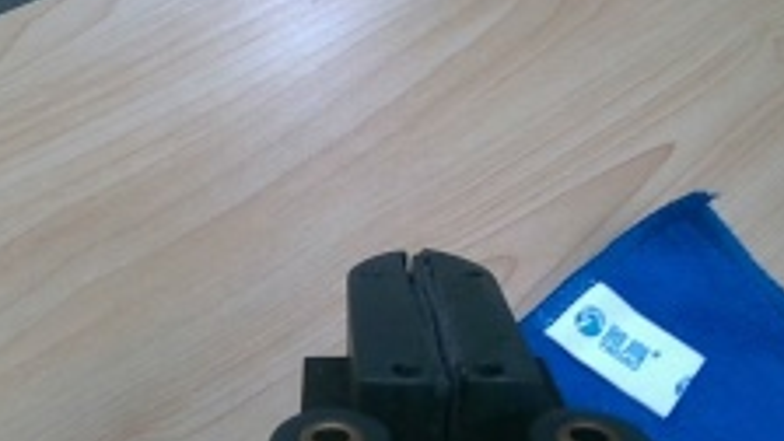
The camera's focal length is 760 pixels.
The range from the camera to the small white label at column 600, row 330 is 0.198 m.
